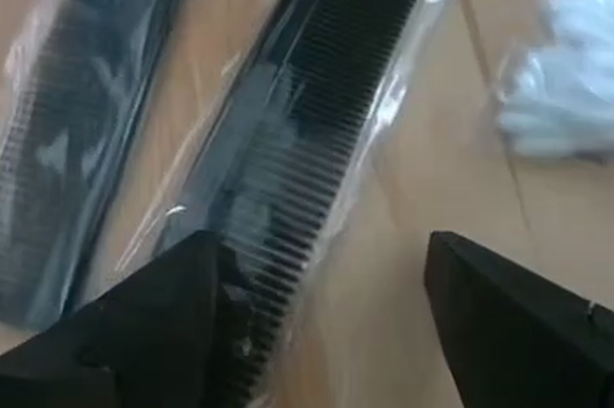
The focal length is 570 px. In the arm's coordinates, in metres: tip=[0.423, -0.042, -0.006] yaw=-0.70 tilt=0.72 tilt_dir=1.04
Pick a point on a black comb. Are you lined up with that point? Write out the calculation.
Black comb: at (271, 164)
Where the gripper would land, going straight down: (334, 260)
Gap right in the picture ≈ -0.012 m
Gap up in the picture ≈ 0.021 m
Picture right, in the arm's axes = (cos(yaw), sin(yaw)) = (cos(-0.70), sin(-0.70)) = (0.765, -0.644)
Picture up, in the arm's axes = (-sin(yaw), cos(yaw)) = (0.644, 0.765)
Move = gap right · picture right + gap up · picture up = -0.012 · (0.765, -0.644) + 0.021 · (0.644, 0.765) = (0.004, 0.024) m
Target = tip + move = (0.423, -0.042) + (0.004, 0.024) = (0.427, -0.018) m
Length of the move = √(0.004² + 0.024²) = 0.024 m
Lined up (within 0.02 m)? 0.024 ≥ 0.02, so no
